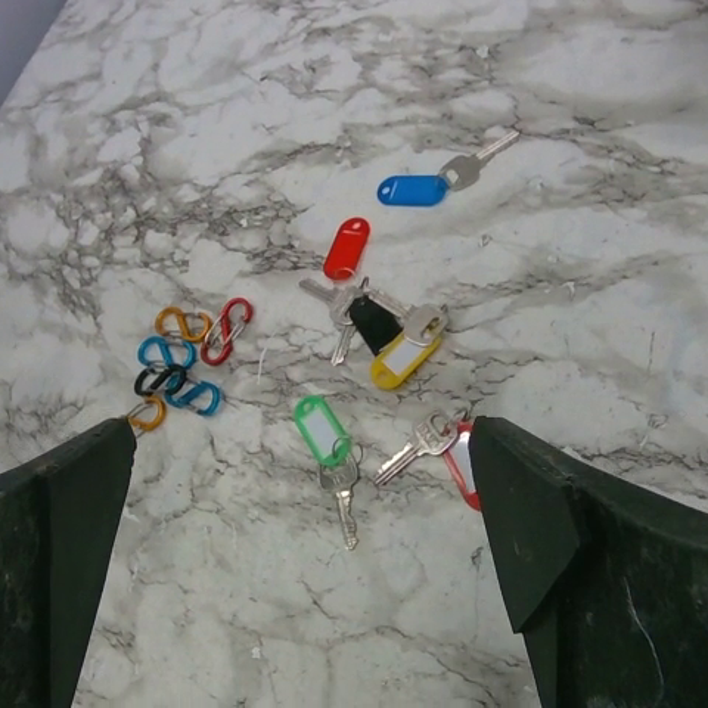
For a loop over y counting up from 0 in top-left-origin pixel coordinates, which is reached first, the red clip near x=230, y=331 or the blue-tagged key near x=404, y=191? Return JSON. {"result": "the blue-tagged key"}
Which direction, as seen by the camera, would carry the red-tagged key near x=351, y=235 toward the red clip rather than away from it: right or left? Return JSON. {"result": "left"}
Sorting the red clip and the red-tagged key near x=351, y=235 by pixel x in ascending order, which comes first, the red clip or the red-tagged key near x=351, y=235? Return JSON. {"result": "the red clip"}
